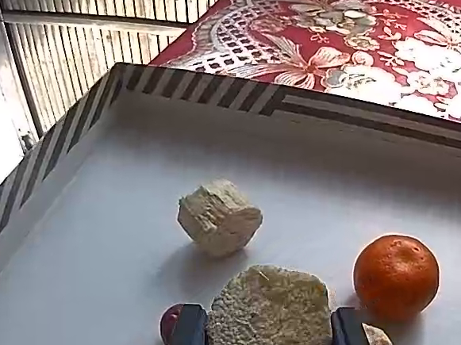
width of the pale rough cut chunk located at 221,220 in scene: 3 centimetres
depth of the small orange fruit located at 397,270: 18 centimetres
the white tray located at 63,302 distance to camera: 19 centimetres
